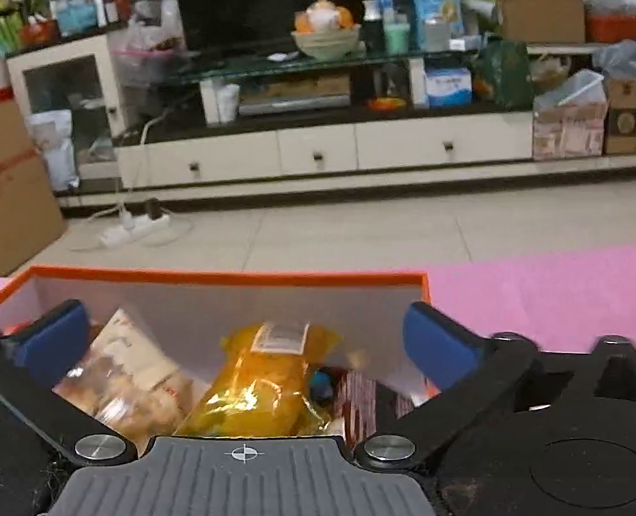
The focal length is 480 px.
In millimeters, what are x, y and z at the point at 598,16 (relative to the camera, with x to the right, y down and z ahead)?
(984, -757, 1316)

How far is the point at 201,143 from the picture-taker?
150.4 cm

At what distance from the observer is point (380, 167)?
1508mm

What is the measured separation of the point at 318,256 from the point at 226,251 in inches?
10.85

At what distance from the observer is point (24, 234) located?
1446 mm

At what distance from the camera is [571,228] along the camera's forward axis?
1304 millimetres

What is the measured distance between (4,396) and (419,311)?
0.325 feet

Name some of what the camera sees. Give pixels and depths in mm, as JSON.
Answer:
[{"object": "box", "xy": [228, 279], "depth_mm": 301}, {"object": "yellow packet", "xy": [267, 383], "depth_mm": 228}]

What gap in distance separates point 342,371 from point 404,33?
1378mm

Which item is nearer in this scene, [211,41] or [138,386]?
[138,386]

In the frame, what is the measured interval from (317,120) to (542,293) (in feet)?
3.82

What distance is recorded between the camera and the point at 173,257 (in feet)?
4.62

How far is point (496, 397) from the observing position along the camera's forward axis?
0.07m

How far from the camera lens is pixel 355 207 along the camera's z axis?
61.53 inches

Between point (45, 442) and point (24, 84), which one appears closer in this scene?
point (45, 442)

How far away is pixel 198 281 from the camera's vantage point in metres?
0.31

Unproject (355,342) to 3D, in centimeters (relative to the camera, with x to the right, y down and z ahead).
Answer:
(2.4, 5.2, 30.2)

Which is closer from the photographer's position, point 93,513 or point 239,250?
point 93,513
